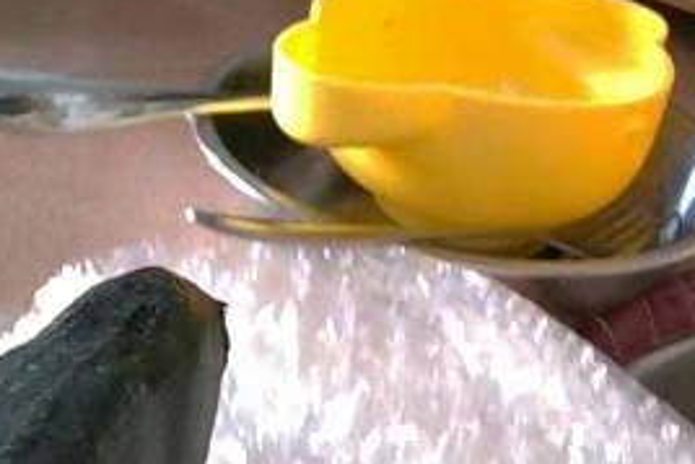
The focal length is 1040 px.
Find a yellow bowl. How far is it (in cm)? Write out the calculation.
Pixel: (483, 104)
Edges: (273, 93), (662, 114)
Size in the image = sqrt((662 - 273)^2 + (114 - 93)^2) = 390 px
True size: about 10.4 cm
Depth = focal length * true size / size in the image = 1040 * 10.4 / 390 = 27.7 cm
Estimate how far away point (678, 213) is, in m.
0.31
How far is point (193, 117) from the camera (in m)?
0.29
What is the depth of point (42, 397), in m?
0.07
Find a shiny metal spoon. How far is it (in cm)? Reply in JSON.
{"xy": [29, 99], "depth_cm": 26.2}
